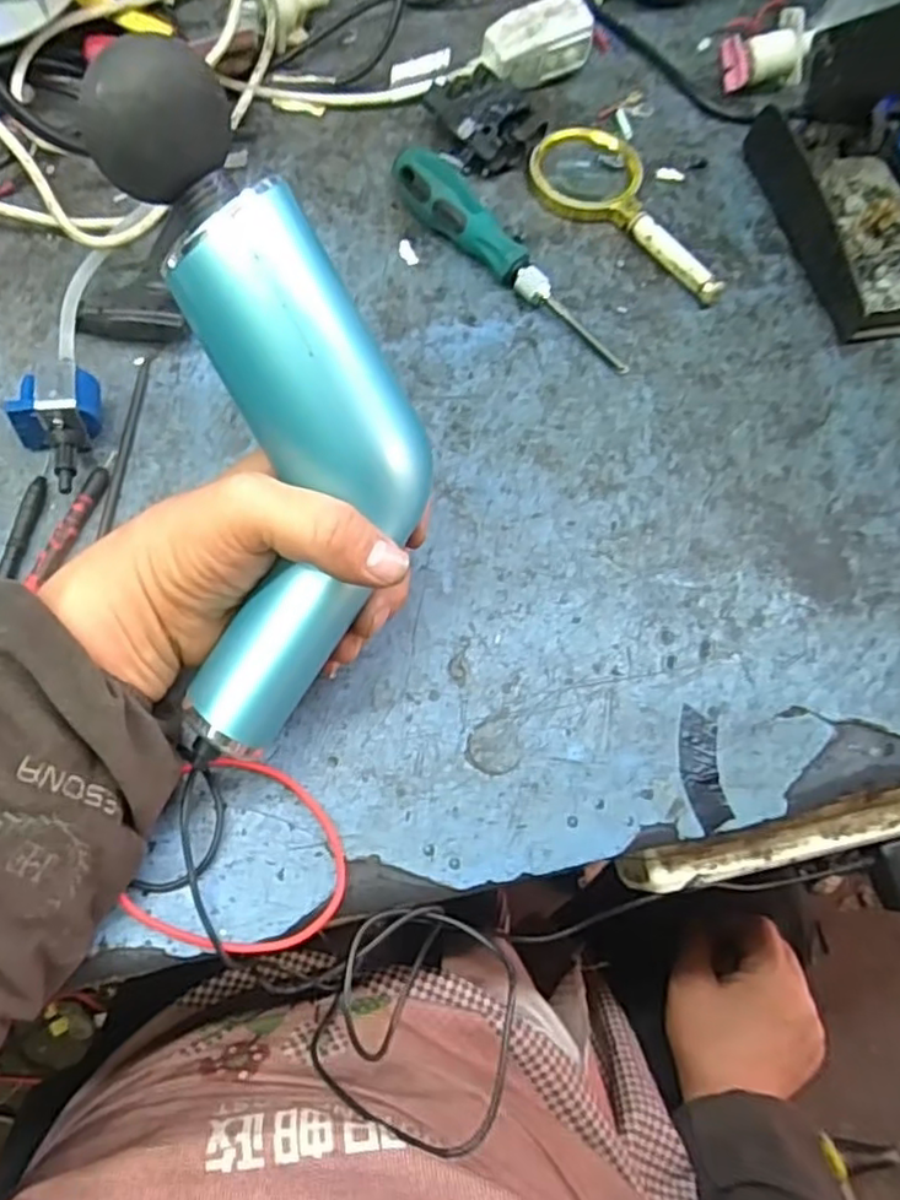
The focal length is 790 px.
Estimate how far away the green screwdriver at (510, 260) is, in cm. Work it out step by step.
Edge pixels: (401, 154), (622, 373)
True span across the line of sight ≈ 17.8 cm
Apparent span = sqrt((622 - 401)^2 + (373 - 154)^2) = 311 px
Depth = focal length * true span / apparent span = 790 * 17.8 / 311 = 45.2 cm
